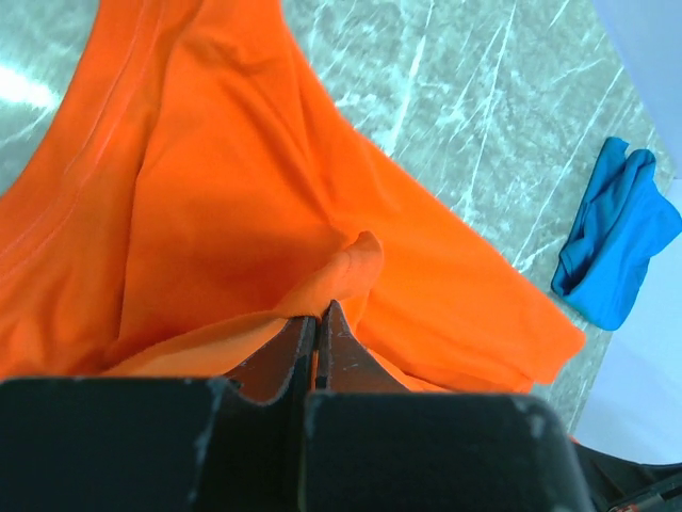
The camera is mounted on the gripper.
Input: depth from camera for the point at (363,109)
Give it in inches. Roughly is fine.
Output: 12
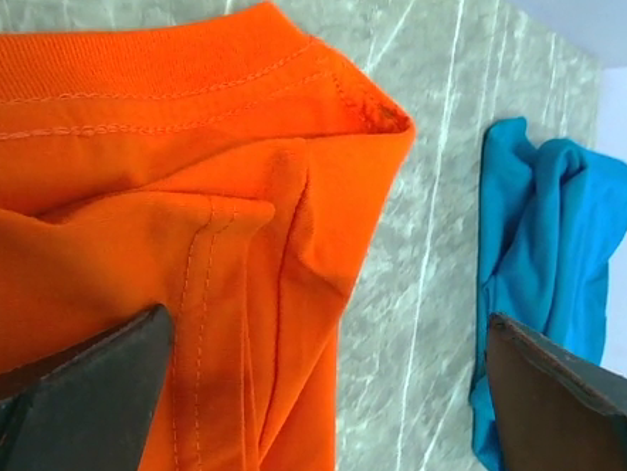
Input: depth from camera for the point at (256,175)
Give it in inches. Roughly is fine.
Output: 6
